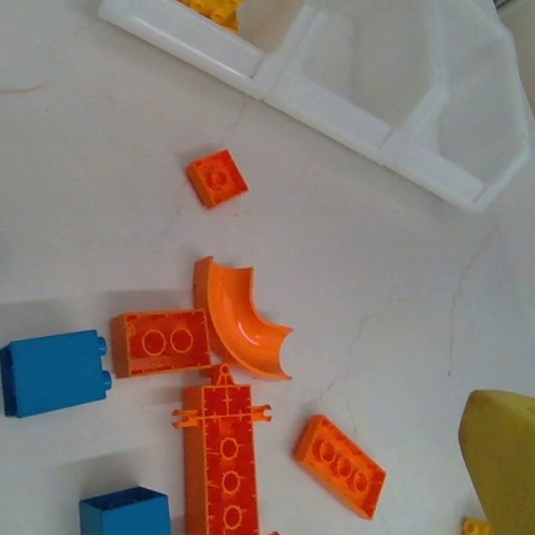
Q1. From the viewpoint of someone looking back toward the camera, is the orange arch @ [244, 336] right of the orange brick @ [326, 453]?
a) no
b) yes
A1. b

Q2. To tow the orange brick @ [326, 453] farther from the orange arch @ [244, 336], which way should the robot drag it, right or left?
a) left
b) right
A2. b

